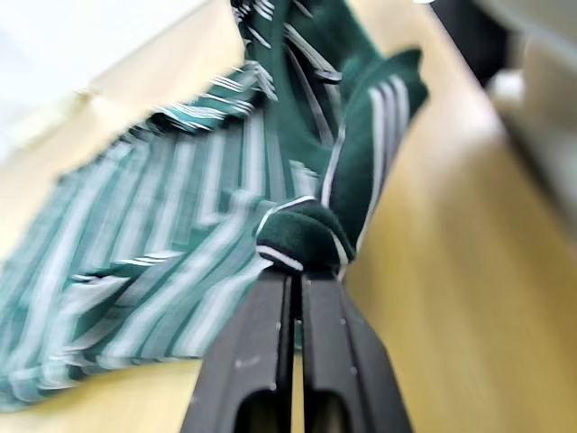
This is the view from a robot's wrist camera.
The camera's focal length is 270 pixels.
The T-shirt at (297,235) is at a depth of 83 millimetres.
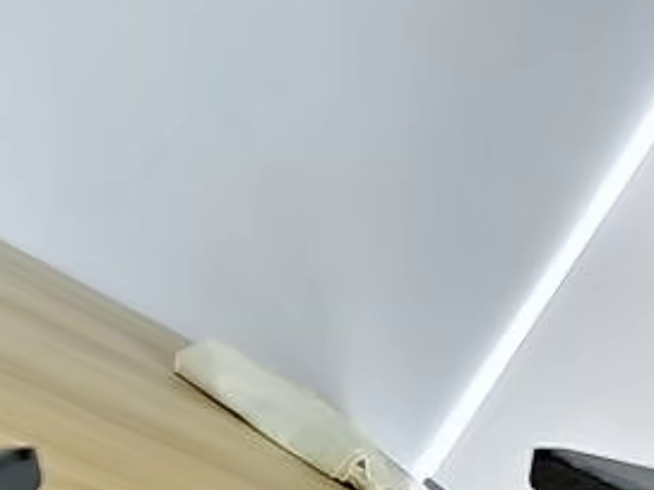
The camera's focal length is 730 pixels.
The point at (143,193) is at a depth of 719 millimetres.
